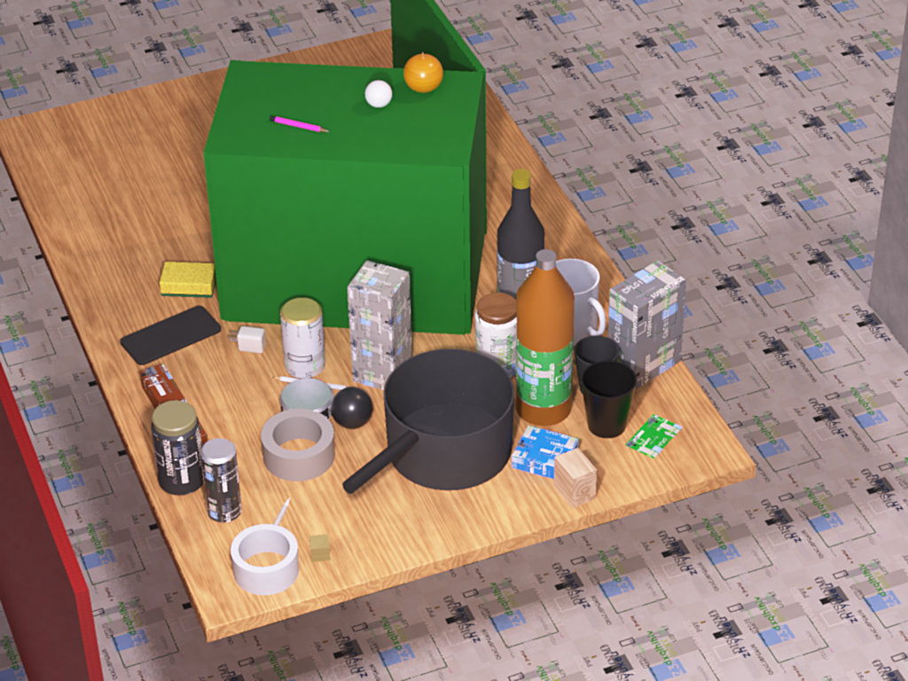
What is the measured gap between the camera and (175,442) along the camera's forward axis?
11.899ft

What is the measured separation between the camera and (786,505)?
4.962 meters

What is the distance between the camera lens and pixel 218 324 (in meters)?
3.992

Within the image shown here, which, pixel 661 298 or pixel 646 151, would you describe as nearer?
pixel 661 298

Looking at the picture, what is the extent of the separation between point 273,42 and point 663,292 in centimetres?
265.4

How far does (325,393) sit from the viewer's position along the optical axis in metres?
3.826

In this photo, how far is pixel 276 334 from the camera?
398.4 centimetres

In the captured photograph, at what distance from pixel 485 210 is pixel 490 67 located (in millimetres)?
2047

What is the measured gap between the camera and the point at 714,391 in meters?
5.221

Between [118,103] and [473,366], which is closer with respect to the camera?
[473,366]

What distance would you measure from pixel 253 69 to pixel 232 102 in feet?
0.307

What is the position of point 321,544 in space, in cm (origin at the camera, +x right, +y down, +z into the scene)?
(-19.6, 30.1, 359.2)

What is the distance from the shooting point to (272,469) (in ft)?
12.249

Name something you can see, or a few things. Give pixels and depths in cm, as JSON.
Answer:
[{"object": "jar", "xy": [177, 448], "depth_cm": 363.6}, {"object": "box", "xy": [541, 450], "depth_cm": 373.1}]

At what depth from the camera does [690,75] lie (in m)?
6.089

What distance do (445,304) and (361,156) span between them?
1.020ft

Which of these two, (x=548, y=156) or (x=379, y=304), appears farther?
(x=548, y=156)

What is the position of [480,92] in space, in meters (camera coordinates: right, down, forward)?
(0.042, -0.397, 3.891)
